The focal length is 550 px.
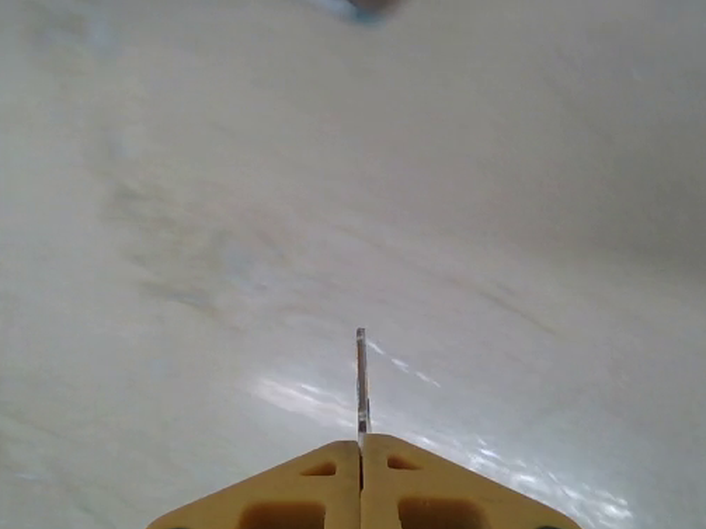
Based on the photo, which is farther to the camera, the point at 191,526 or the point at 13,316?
the point at 13,316

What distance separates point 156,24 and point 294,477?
0.597 ft

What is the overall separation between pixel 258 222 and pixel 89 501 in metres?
0.161

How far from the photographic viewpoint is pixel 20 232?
248 millimetres

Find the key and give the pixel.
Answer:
(361,379)

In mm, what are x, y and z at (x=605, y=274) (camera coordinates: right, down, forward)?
(67, 3, 144)

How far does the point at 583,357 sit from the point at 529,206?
0.044m

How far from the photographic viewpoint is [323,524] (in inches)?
2.76

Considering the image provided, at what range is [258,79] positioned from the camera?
0.184 m

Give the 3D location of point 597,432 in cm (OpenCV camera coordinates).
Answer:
(6.8, 4.7, 14.9)

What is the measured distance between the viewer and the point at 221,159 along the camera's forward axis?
19.5cm

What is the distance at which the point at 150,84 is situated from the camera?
0.672ft

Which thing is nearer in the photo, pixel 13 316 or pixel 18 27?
pixel 18 27

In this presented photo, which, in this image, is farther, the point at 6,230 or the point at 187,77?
the point at 6,230

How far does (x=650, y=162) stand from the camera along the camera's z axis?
0.136 m

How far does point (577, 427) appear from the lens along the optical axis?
0.496 ft

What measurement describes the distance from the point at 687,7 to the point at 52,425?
0.286m

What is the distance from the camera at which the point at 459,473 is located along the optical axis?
0.254 feet
